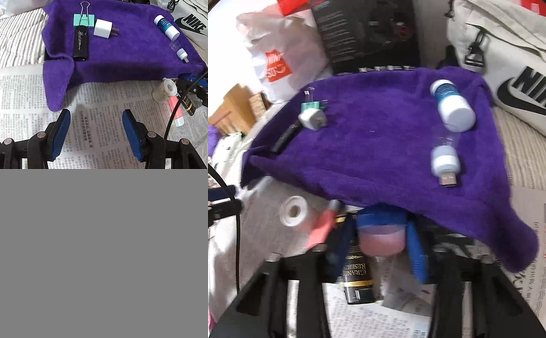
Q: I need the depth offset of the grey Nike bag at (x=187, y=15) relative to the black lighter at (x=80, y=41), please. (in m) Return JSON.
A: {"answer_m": 0.080}
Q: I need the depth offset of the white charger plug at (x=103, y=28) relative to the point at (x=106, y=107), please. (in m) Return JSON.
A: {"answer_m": 0.033}
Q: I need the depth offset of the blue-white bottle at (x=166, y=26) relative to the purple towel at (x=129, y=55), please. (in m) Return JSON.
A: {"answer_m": 0.051}
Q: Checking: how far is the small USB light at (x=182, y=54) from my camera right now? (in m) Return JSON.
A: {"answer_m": 0.227}
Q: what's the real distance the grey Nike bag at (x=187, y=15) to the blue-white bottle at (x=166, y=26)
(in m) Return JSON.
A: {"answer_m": 0.126}
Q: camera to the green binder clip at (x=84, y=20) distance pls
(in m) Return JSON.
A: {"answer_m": 0.209}
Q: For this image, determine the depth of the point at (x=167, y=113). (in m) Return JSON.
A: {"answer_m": 0.172}
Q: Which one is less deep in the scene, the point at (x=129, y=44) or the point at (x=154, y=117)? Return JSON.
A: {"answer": "point at (x=154, y=117)"}
